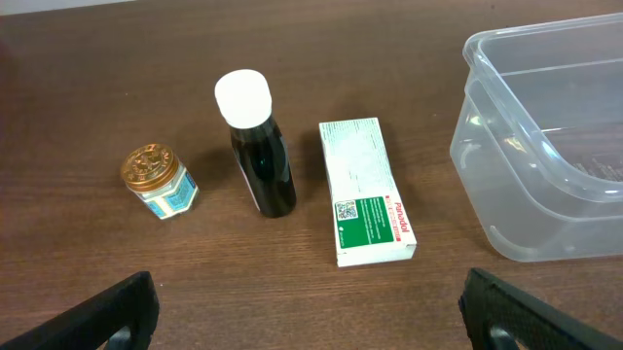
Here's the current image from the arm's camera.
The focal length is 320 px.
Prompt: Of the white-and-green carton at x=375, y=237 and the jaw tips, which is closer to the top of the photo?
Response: The white-and-green carton at x=375, y=237.

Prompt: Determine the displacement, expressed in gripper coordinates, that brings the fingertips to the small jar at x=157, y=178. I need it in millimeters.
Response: Left by 110 mm, then down by 28 mm, then forward by 128 mm.

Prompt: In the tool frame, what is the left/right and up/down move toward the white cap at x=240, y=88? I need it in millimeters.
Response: Left by 39 mm, then up by 38 mm.

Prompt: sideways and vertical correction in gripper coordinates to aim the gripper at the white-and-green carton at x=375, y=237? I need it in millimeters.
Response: Right by 40 mm, then down by 52 mm.

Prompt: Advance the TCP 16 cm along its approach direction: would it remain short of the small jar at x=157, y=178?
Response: No.

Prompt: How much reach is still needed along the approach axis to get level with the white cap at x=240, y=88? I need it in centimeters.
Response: 10.8 cm.

